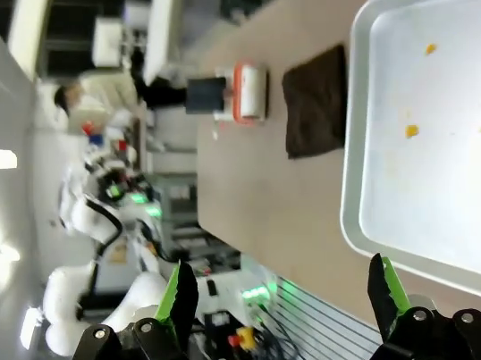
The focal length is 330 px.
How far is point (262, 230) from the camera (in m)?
0.731
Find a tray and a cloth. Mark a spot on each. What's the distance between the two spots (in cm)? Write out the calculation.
Tray: at (451, 199), depth: about 33.8 cm
Cloth: at (316, 84), depth: about 53.7 cm
Gap in the image plane: about 22.3 cm
Depth gap = 53.7 - 33.8 = 19.9 cm
Distance = sqrt(gap in the image plane^2 + depth gap^2) = sqrt(22.3^2 + 19.9^2) = 29.9 cm
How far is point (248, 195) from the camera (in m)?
0.787
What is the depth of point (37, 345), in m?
3.289
